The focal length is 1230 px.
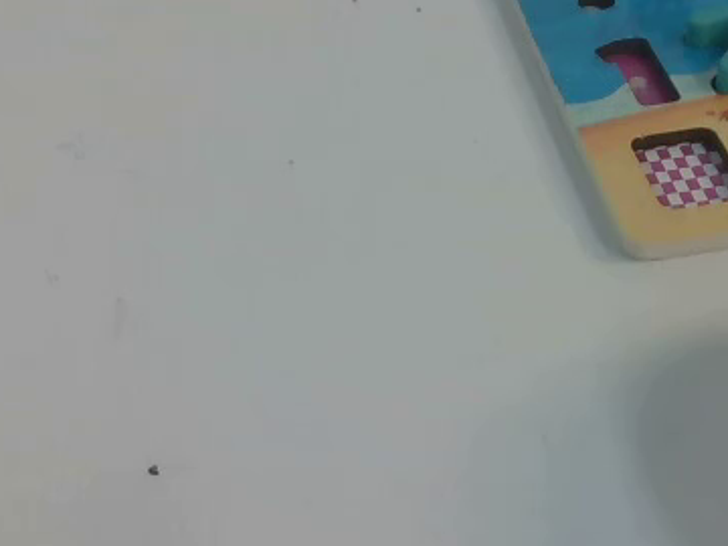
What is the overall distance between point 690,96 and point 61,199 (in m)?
0.216

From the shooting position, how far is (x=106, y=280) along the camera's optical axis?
386 millimetres

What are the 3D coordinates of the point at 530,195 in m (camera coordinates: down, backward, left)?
(-0.025, -0.399, -0.054)

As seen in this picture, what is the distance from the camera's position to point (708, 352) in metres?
0.338

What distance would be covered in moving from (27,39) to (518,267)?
24.0 cm

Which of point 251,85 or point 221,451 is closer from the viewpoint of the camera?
point 221,451

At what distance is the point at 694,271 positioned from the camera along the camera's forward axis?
0.364 metres

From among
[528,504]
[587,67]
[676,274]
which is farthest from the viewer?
[587,67]

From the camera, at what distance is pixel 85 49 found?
1.612 feet

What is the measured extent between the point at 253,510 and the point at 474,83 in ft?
0.666

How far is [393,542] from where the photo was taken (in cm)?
29.9

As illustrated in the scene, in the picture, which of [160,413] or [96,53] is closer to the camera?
[160,413]

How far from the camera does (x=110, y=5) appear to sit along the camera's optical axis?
51.6 cm

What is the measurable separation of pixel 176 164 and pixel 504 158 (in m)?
0.113

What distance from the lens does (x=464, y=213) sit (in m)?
0.394

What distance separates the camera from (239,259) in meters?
0.388

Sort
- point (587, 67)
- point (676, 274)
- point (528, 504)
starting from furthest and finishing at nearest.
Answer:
point (587, 67)
point (676, 274)
point (528, 504)

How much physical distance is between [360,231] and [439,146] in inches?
1.99

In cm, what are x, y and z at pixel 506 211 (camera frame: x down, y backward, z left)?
(-2.0, -39.4, -4.6)

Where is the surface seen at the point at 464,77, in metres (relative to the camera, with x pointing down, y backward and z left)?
(-0.072, -0.455, -0.037)

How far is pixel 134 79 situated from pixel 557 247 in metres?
0.186

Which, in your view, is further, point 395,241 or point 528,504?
point 395,241

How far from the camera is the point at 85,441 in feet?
1.098
